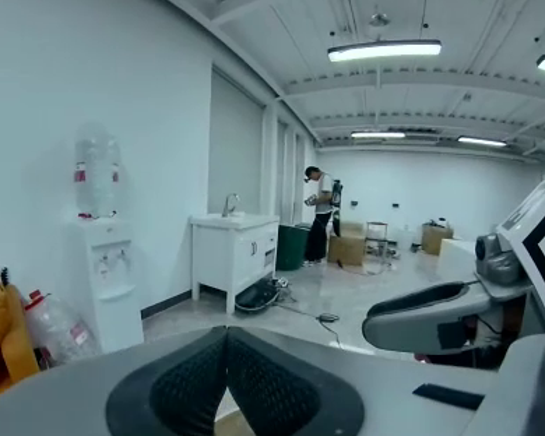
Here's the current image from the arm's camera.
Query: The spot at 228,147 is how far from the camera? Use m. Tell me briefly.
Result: Roughly 2.54 metres.
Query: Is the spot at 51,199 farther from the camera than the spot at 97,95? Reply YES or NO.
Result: NO.
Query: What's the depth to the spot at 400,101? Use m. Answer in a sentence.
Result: It's about 3.62 metres away.
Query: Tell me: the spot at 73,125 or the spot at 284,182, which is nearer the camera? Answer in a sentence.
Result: The spot at 73,125 is closer to the camera.
